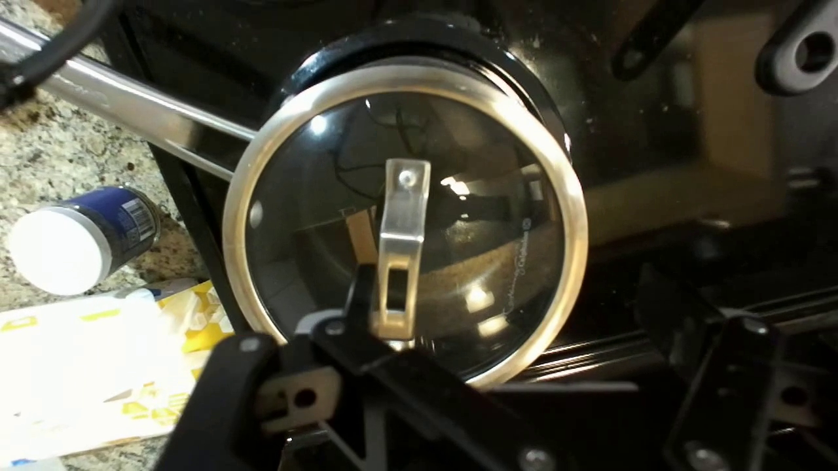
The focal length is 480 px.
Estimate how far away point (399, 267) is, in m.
0.194
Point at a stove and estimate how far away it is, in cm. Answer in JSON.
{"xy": [702, 152], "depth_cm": 34.6}
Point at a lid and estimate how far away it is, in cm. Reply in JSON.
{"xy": [59, 249], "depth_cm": 34.3}
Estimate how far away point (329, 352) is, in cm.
10.7
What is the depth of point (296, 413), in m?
0.114
